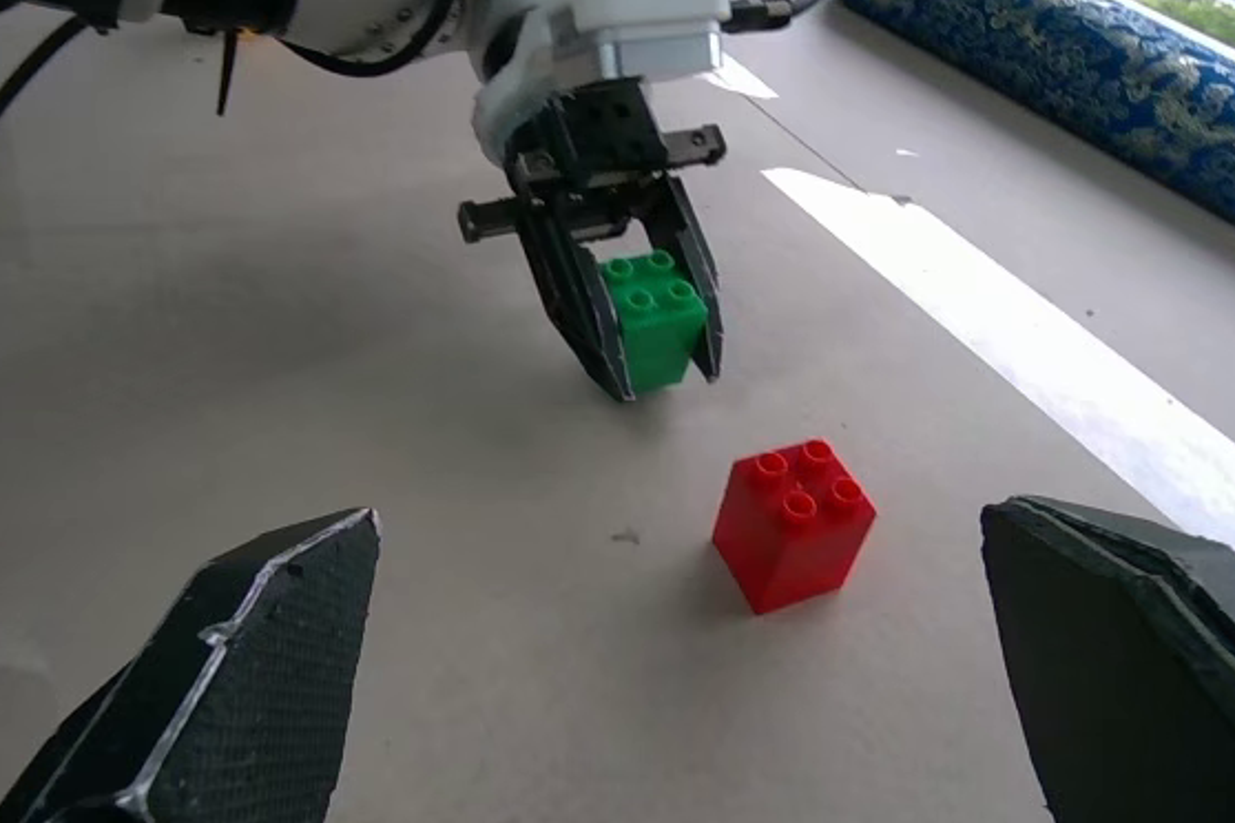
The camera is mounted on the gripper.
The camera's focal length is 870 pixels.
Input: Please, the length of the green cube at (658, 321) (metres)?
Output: Approximately 0.044 metres.
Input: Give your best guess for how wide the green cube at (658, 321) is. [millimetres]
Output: Approximately 29 millimetres.
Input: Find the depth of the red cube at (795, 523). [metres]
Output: Approximately 0.217 metres.
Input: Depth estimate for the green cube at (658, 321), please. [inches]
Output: Approximately 10.6 inches.
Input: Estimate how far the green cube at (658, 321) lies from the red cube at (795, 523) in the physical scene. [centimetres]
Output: Approximately 8.3 centimetres.
